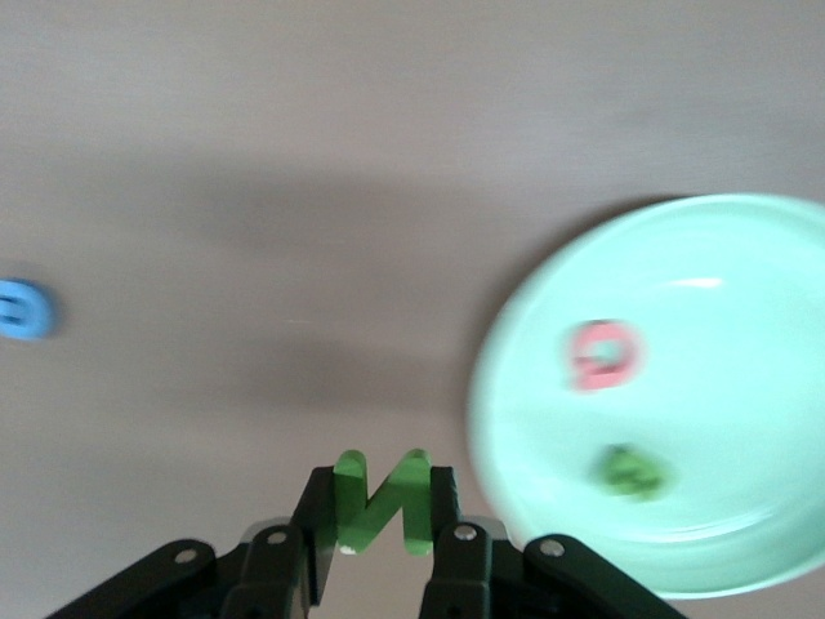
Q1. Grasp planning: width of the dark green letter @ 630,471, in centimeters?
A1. Approx. 2.3cm

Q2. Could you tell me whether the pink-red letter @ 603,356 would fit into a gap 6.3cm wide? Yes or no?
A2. Yes

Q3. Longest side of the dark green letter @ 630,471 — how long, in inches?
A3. Approx. 1.4in

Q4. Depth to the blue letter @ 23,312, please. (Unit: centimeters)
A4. Approx. 25.4cm

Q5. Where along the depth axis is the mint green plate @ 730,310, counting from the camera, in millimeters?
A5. Approx. 231mm

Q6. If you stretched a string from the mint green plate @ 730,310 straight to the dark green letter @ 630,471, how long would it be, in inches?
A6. Approx. 3.6in

